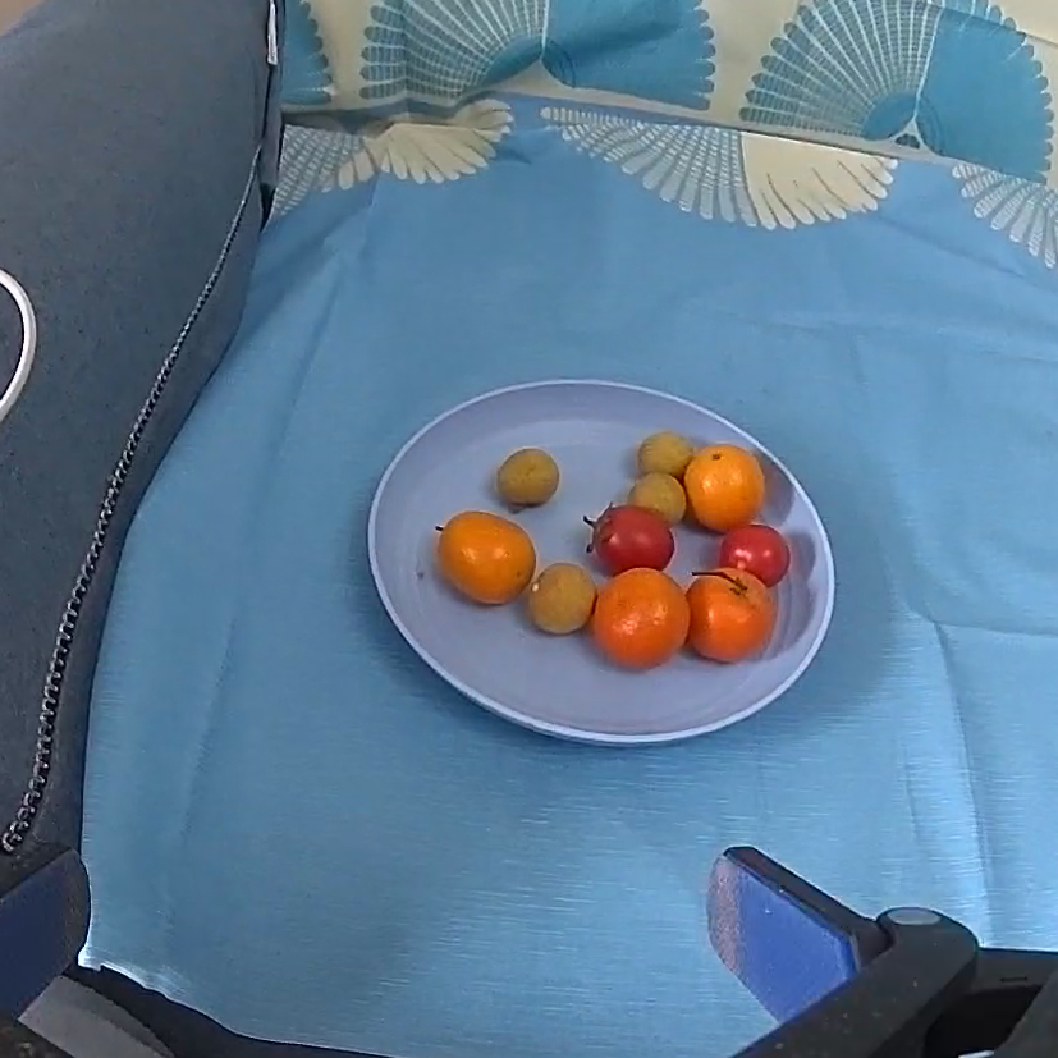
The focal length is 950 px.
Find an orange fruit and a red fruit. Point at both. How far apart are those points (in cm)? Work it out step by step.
Orange fruit: pixel (640, 609), depth ~ 35.0 cm
Red fruit: pixel (633, 535), depth ~ 38.0 cm
Difference in the image plane ~ 3.1 cm
Depth difference = 38.0 - 35.0 = 3.0 cm
Total distance = sqrt(difference in the image plane**2 + depth difference**2) = sqrt(3.1**2 + 3.0**2) = 4.3 cm
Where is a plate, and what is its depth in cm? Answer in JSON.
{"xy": [534, 678], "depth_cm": 36.5}
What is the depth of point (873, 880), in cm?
31.2
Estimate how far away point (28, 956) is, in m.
0.112
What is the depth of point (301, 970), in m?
0.302
